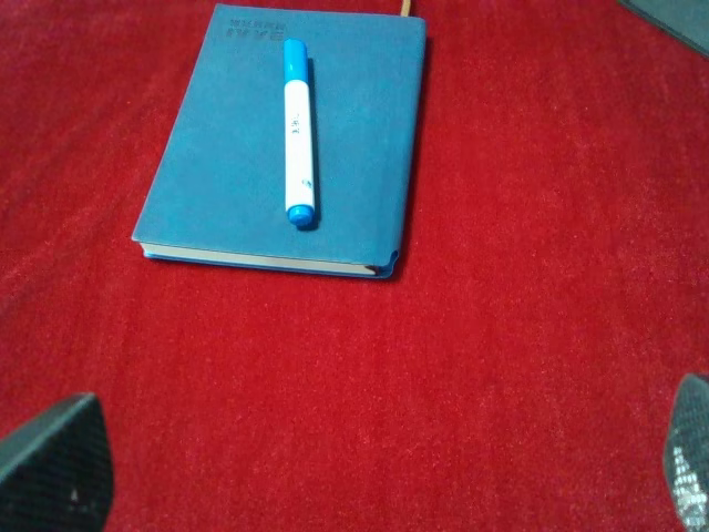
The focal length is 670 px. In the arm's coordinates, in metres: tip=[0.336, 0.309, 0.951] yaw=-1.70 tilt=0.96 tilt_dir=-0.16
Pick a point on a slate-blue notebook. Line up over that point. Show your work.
Slate-blue notebook: pixel (213, 210)
Where the gripper would land: below the picture
Error right in the picture ≈ -0.080 m
Error up in the picture ≈ 0.197 m
Picture right, in the arm's axes = (cos(yaw), sin(yaw)) = (cos(-1.70), sin(-1.70)) = (-0.129, -0.992)
Picture up, in the arm's axes = (-sin(yaw), cos(yaw)) = (0.992, -0.129)
Move = error right · picture right + error up · picture up = -0.080 · (-0.129, -0.992) + 0.197 · (0.992, -0.129) = (0.206, 0.054) m
Target = tip + move = (0.336, 0.309) + (0.206, 0.054) = (0.542, 0.363) m
Length of the move = √(0.206² + 0.054²) = 0.213 m
Lined up already (within 0.02 m)? 0.213 ≥ 0.02, so no
